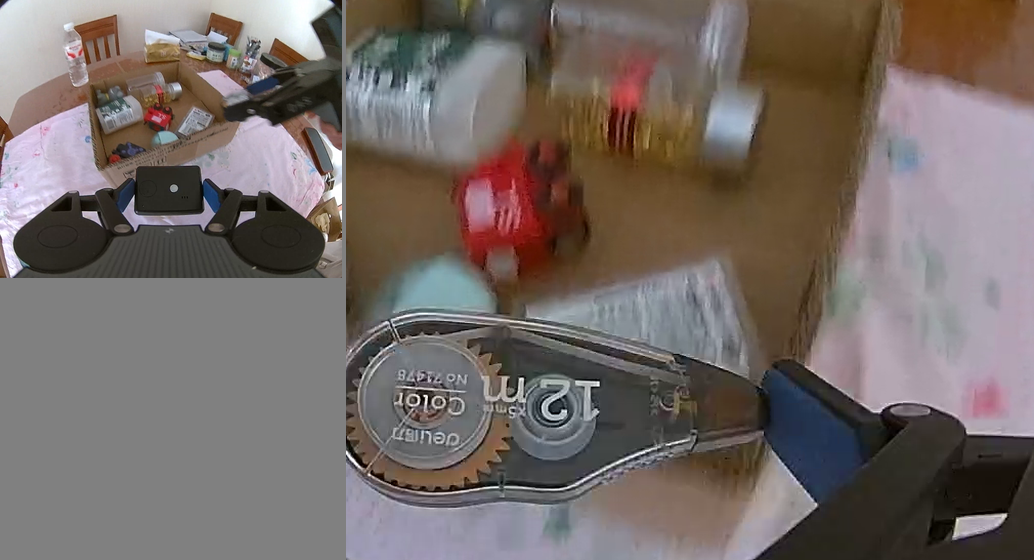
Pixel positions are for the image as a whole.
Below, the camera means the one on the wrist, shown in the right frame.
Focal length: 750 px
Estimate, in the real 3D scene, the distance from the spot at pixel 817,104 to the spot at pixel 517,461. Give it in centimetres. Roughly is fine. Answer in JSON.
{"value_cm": 29}
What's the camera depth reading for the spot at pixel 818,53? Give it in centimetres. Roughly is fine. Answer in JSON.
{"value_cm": 37}
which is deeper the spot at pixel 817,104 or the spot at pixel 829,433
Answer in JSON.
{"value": "spot at pixel 817,104"}
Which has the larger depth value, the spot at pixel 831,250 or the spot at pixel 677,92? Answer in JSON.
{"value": "spot at pixel 677,92"}
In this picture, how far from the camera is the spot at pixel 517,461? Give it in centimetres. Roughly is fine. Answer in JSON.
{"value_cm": 13}
